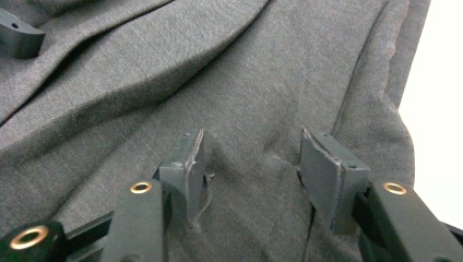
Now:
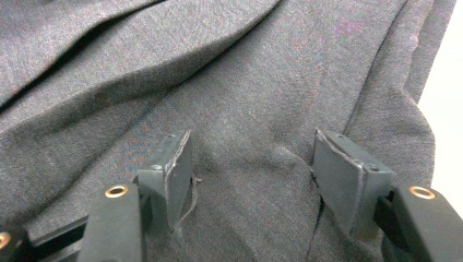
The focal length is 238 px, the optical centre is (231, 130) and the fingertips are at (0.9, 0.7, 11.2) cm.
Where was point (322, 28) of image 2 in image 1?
[304, 37]
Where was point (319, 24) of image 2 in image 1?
[300, 33]
